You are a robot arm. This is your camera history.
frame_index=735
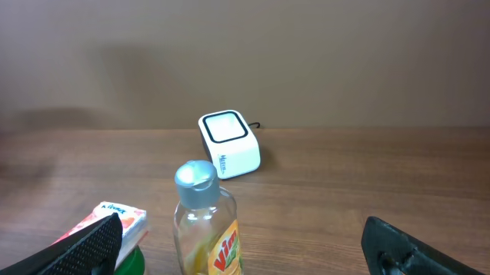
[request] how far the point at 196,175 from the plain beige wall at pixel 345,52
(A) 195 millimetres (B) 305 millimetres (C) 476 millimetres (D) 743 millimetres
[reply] (C) 476 millimetres
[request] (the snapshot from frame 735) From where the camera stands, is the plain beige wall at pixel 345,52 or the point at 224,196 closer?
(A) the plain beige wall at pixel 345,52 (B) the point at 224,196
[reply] (B) the point at 224,196
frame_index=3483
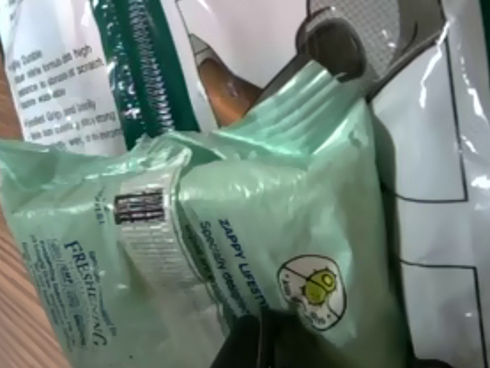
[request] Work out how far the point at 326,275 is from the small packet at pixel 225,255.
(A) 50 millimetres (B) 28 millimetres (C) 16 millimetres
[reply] (C) 16 millimetres
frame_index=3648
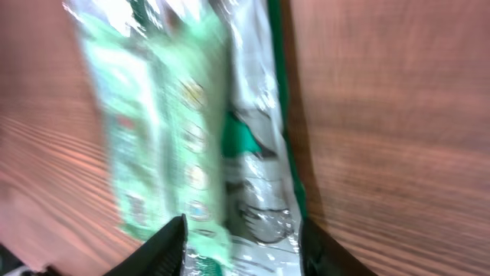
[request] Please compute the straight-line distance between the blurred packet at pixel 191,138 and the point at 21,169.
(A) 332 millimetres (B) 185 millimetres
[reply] (A) 332 millimetres
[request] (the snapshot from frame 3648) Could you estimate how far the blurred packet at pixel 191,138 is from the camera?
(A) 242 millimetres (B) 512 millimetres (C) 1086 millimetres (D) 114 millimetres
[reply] (D) 114 millimetres
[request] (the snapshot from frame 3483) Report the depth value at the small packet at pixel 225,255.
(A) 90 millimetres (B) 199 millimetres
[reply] (A) 90 millimetres
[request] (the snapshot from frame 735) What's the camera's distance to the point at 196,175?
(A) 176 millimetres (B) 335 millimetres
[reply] (A) 176 millimetres
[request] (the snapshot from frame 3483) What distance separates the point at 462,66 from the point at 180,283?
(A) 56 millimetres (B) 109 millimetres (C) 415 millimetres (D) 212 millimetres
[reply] (A) 56 millimetres
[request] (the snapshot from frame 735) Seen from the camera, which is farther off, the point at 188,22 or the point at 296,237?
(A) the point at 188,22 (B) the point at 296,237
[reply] (A) the point at 188,22
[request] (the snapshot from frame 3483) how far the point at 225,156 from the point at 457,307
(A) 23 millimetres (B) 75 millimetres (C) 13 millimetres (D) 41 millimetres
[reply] (D) 41 millimetres
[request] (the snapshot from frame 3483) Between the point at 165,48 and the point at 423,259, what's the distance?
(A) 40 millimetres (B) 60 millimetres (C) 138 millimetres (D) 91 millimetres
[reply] (B) 60 millimetres
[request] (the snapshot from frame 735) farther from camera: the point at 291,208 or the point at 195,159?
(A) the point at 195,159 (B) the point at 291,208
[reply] (A) the point at 195,159
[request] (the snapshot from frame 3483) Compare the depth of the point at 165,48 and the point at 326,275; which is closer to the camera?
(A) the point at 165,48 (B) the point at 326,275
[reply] (B) the point at 326,275
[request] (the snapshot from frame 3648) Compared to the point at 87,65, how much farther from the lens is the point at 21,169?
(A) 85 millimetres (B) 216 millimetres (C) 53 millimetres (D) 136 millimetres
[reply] (D) 136 millimetres
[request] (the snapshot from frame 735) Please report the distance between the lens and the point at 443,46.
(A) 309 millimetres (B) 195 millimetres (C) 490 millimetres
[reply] (C) 490 millimetres
